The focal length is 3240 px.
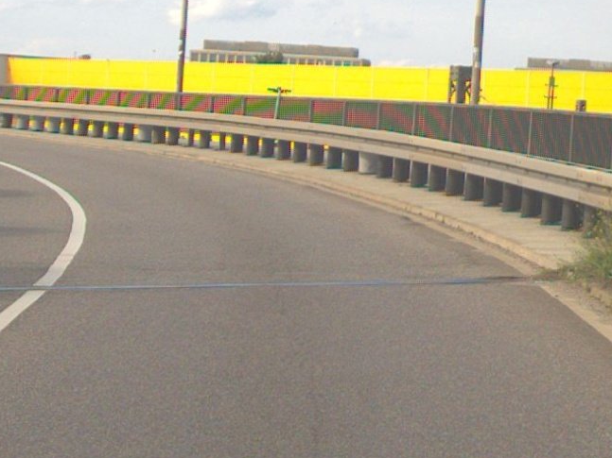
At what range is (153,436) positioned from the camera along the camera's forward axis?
535 inches

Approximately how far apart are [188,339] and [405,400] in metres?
3.47

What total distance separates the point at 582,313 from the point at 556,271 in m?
4.51

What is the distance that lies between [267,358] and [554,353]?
1634 mm

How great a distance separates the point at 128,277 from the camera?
2384 cm

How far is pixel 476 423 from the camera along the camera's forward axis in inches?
563

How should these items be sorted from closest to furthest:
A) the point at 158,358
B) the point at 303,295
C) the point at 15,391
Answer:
the point at 15,391 < the point at 158,358 < the point at 303,295

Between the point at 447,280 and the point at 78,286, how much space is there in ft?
10.2

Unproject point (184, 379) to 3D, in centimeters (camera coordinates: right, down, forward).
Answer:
(-60, 74, 1616)

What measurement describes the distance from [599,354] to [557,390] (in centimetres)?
211

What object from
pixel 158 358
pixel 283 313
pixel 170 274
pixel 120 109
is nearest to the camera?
pixel 158 358

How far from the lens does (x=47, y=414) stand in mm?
14389

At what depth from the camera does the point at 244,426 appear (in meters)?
14.0

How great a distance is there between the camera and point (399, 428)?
1398 centimetres

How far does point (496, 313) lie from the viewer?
68.2 ft

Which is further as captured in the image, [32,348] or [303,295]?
[303,295]

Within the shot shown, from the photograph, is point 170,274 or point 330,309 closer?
point 330,309

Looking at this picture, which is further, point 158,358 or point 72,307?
point 72,307

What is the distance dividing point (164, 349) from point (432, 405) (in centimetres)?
329

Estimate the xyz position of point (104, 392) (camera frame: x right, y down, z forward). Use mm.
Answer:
(-955, 769, 15402)

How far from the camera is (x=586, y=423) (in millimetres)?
14307

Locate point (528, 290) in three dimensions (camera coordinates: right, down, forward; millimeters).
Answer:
(1594, 441, 23285)

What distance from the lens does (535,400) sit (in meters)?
15.3
